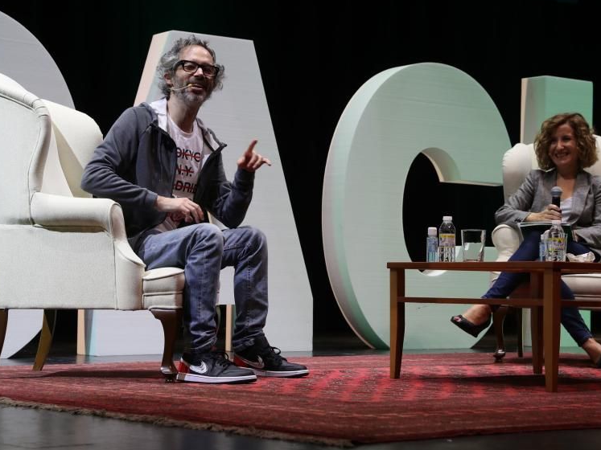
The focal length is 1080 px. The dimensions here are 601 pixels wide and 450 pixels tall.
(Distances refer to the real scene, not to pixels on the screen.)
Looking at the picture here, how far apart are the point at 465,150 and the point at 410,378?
7.99 feet

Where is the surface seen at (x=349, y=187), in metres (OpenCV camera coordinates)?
(0.24, -0.19, 5.37)

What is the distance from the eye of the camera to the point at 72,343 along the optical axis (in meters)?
5.81

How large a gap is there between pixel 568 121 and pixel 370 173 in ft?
4.05

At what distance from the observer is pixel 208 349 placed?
3.27m

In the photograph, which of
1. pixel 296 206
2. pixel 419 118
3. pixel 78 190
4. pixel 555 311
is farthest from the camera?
pixel 296 206

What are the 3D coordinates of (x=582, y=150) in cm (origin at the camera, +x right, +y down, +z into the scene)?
(120, -31, 454)

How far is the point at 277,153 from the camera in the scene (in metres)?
5.32

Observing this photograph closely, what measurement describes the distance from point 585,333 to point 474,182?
77.2 inches

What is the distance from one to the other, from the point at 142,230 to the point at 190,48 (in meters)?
0.64

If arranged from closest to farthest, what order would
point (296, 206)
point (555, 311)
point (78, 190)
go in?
1. point (555, 311)
2. point (78, 190)
3. point (296, 206)

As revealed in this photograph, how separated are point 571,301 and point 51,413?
5.34 feet

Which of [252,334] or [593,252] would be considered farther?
[593,252]

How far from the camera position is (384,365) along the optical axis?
4258mm

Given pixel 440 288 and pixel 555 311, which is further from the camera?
pixel 440 288

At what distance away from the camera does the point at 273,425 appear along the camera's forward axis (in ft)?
7.16

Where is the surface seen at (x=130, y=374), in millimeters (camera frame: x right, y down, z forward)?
(-566, 500, 3612)

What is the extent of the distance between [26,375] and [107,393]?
0.81 m

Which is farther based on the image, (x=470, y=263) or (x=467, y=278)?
(x=467, y=278)

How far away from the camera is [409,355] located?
16.1 ft

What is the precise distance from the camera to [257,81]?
5.35 meters

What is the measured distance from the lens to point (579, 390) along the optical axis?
10.8 feet

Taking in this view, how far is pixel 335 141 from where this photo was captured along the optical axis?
5500 millimetres
